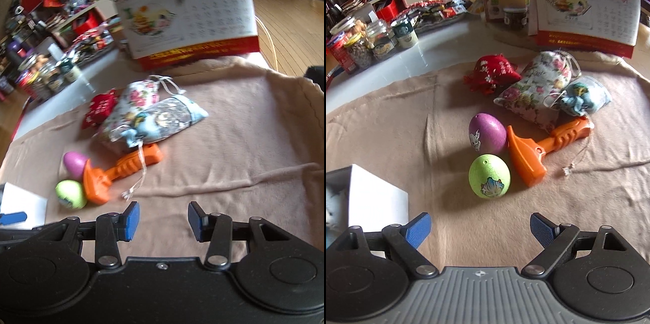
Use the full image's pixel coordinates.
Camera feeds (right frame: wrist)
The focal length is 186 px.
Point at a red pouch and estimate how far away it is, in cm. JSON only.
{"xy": [495, 71], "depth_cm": 25.9}
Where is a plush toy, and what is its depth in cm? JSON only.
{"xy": [327, 203], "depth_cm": 17.8}
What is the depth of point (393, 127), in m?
0.312
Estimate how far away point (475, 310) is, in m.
0.042
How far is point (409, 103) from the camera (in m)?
0.328
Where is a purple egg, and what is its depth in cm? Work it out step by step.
Pixel: (487, 133)
Edge pixels: (468, 133), (506, 133)
Size in pixels = 506 - 468 = 38 px
Real size ~ 4.7 cm
Depth = focal length * real size / size in pixels = 186 * 4.7 / 38 = 23.0 cm
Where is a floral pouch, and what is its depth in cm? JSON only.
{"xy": [538, 87], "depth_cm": 24.3}
